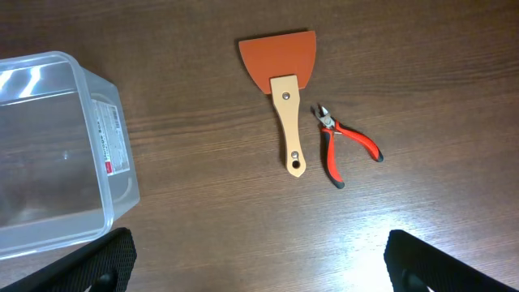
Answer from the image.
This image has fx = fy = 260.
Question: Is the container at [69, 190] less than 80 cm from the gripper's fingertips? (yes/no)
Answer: yes

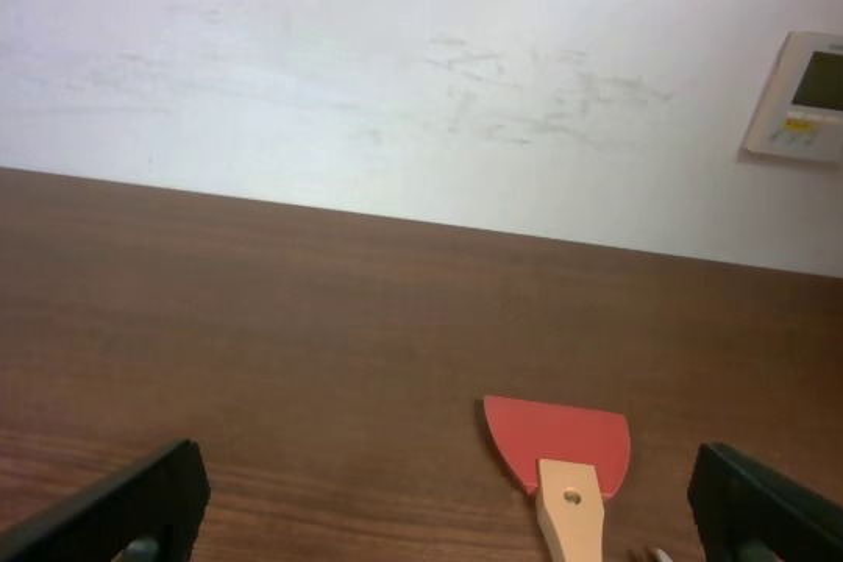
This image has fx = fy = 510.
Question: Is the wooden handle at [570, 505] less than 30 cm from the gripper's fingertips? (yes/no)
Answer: yes

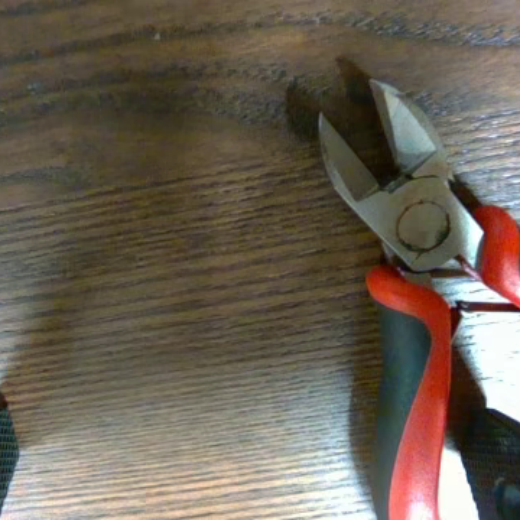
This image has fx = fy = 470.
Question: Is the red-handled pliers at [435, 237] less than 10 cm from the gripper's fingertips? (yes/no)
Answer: yes

